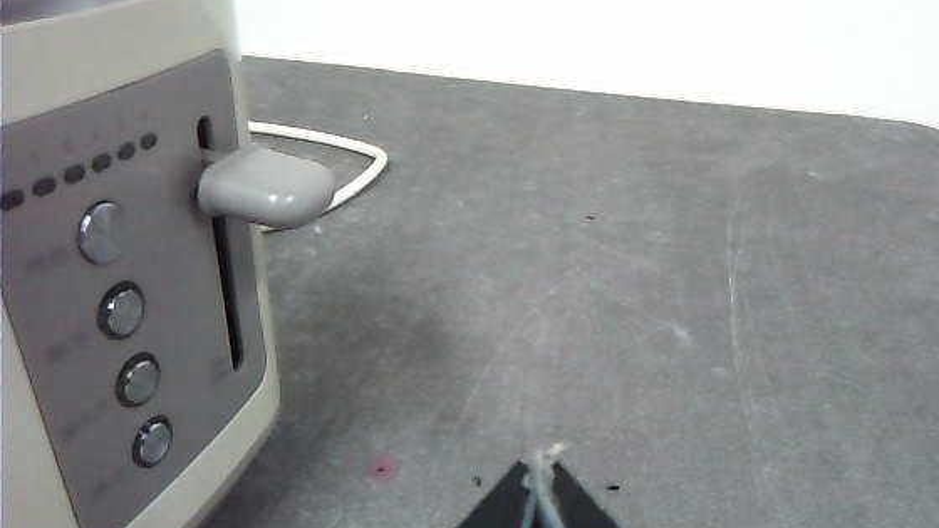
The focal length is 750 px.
Does the direction the gripper faces take it within 50 millimetres of the toaster?
no
